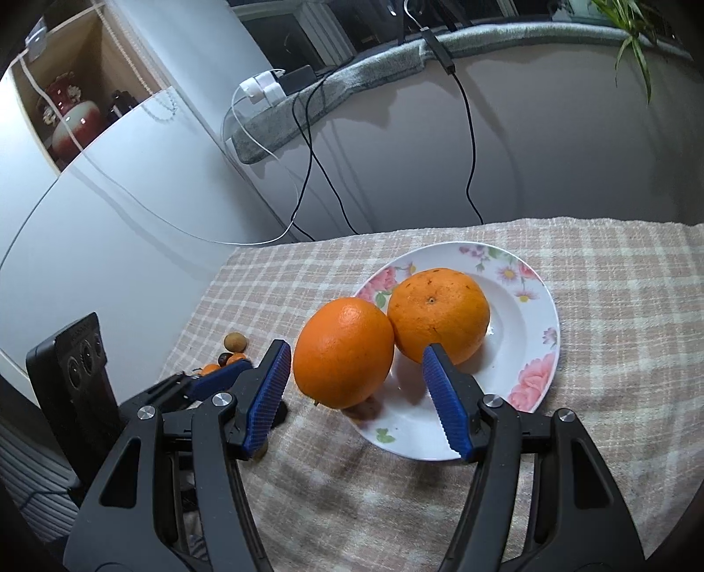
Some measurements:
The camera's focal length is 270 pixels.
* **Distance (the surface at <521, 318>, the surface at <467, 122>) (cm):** 29
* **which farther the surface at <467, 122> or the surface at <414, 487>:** surface at <467, 122>
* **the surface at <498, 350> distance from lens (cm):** 18
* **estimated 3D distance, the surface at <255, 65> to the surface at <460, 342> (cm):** 80
